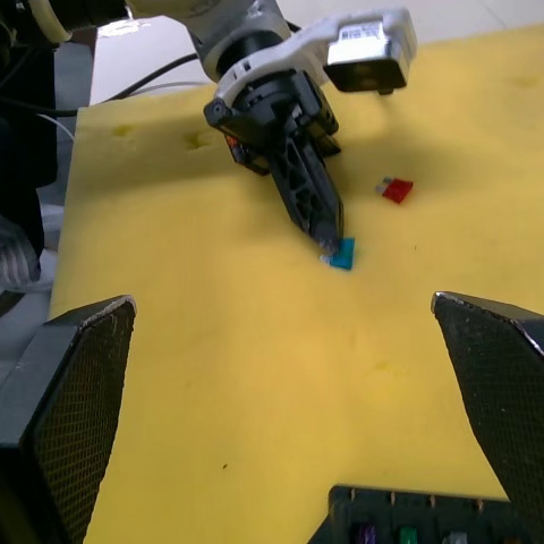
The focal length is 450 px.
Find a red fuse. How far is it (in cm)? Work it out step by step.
Location: (394, 189)
Edges: (383, 182), (407, 194)
Apparent span = √((407 - 383)² + (194 - 182)²) = 27 px
Real span ≈ 1.8 cm
Distance from the camera = focal length × real span / apparent span = 450 × 1.8 / 27 = 30.0 cm
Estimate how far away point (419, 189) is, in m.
0.287
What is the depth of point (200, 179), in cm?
31.1
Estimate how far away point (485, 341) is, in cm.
8.3
